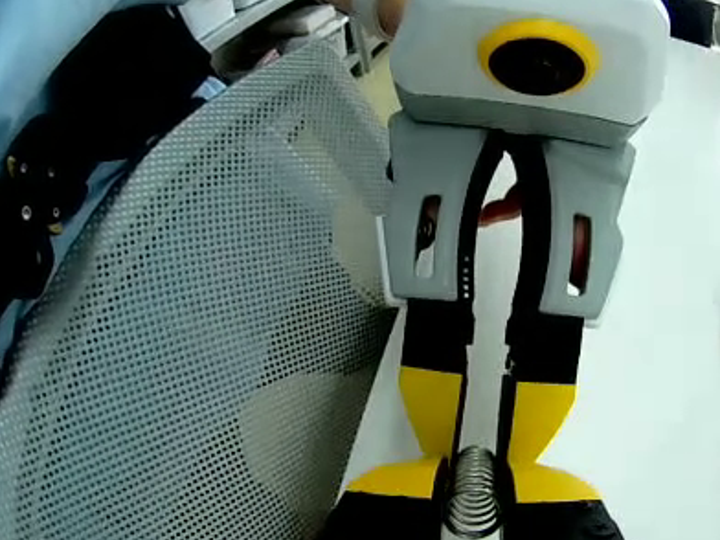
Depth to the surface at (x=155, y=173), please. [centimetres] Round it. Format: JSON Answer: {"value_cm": 19}
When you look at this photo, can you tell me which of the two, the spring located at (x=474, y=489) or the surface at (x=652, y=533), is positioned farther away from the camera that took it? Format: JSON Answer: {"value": "surface at (x=652, y=533)"}
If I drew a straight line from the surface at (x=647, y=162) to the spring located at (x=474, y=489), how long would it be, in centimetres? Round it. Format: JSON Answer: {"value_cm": 33}
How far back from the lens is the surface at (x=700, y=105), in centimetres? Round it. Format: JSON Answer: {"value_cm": 31}
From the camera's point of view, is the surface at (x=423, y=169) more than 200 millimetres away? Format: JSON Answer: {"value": false}
